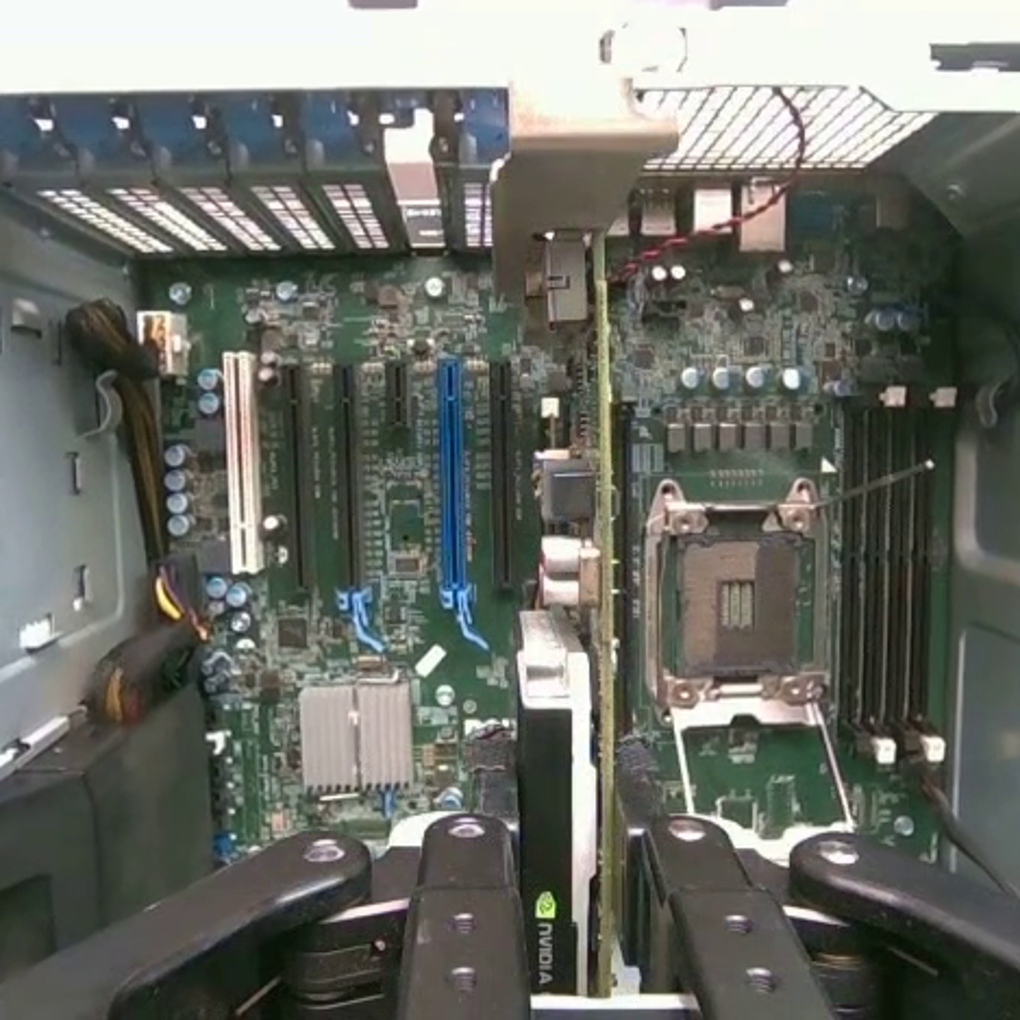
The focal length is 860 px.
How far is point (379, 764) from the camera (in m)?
0.350
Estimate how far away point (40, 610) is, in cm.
25.9
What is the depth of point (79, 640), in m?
0.284
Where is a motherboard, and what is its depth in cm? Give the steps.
Pixel: (383, 481)
Endpoints: (167, 526), (946, 521)
Apparent size = √((946 - 167)² + (526 - 521)²) = 779 px
True size ≈ 31.7 cm
Distance = focal length × true size / apparent size = 860 × 31.7 / 779 = 35.0 cm
